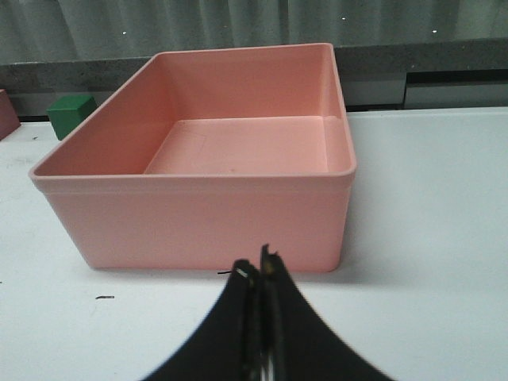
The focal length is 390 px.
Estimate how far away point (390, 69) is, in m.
0.54
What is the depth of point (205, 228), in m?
0.30
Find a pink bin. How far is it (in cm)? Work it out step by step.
Pixel: (198, 213)
Opposite edges: (45, 157), (355, 157)
Span in pixels = 355 - 45 = 310 px
True span ≈ 23.8 cm
Distance = focal length · true span / span in pixels = 390 · 23.8 / 310 = 29.9 cm
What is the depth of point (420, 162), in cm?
44.7
